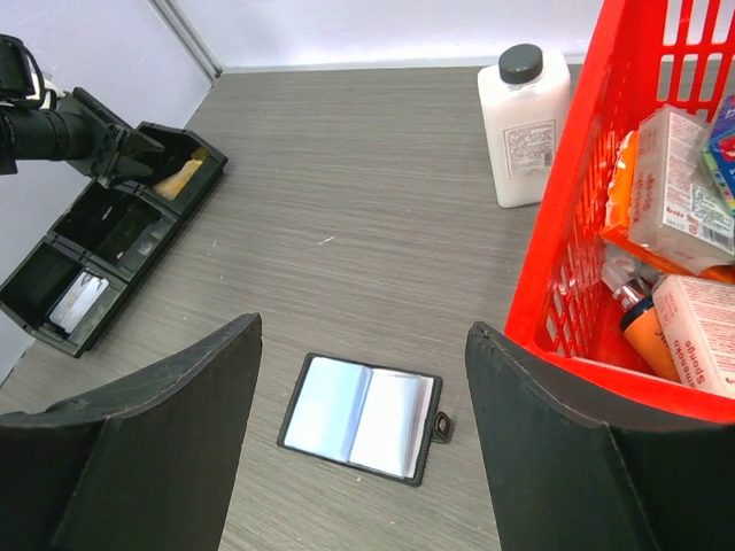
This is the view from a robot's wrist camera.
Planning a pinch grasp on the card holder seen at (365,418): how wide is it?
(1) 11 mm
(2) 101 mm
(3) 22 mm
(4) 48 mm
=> 2
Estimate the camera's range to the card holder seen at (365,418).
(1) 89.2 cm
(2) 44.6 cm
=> 2
